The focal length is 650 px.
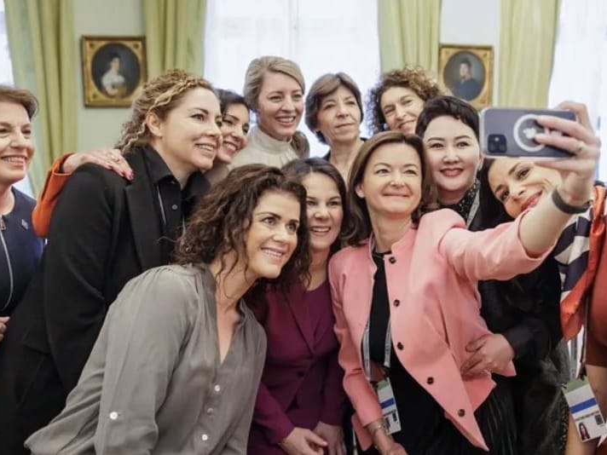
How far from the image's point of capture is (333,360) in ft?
8.25

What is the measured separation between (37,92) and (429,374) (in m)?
4.97

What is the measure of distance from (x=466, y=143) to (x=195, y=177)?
3.48 ft

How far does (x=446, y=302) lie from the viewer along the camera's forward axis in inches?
85.8

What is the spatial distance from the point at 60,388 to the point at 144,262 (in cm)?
54

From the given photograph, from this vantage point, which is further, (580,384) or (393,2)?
(393,2)

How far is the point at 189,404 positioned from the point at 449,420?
3.01 feet

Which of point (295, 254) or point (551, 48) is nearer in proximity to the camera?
point (295, 254)

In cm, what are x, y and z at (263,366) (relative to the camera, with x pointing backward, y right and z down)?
(-234, -14, 50)

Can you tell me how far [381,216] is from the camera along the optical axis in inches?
93.9

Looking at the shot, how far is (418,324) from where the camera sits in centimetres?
214

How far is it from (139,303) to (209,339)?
24cm

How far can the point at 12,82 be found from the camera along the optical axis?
19.7 ft

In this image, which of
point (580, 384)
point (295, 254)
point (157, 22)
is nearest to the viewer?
point (580, 384)

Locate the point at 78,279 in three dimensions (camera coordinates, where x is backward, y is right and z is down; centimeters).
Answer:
(-214, -74, 17)

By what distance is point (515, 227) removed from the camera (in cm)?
175

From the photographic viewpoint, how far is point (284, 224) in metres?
2.16

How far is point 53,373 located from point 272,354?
0.76 meters

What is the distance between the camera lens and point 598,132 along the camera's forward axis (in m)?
6.88

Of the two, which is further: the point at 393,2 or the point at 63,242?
the point at 393,2

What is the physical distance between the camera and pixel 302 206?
7.39 feet

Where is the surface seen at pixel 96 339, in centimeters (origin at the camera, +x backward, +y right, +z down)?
(-213, -67, 37)

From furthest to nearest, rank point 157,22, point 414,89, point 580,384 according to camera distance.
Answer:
point 157,22
point 414,89
point 580,384
